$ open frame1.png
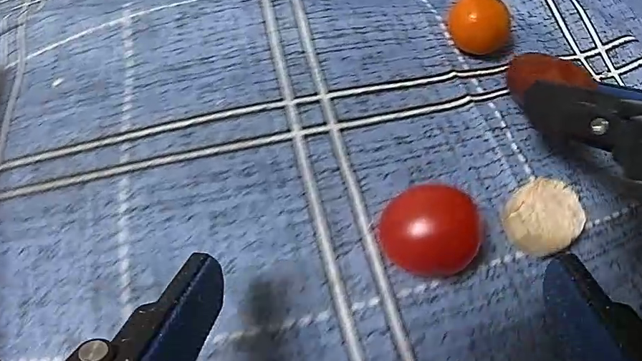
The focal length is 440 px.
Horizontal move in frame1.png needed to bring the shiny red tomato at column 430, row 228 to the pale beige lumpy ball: right.
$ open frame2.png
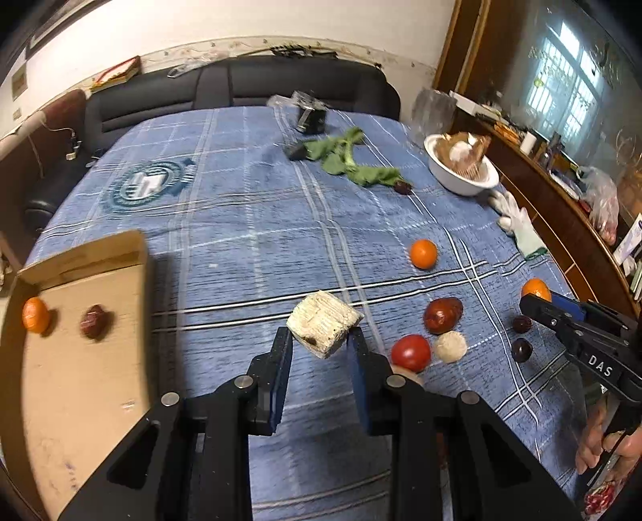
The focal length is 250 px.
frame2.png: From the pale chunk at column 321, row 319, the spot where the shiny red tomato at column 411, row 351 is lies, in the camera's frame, 65 millimeters right, 37 millimeters down and 52 millimeters forward.
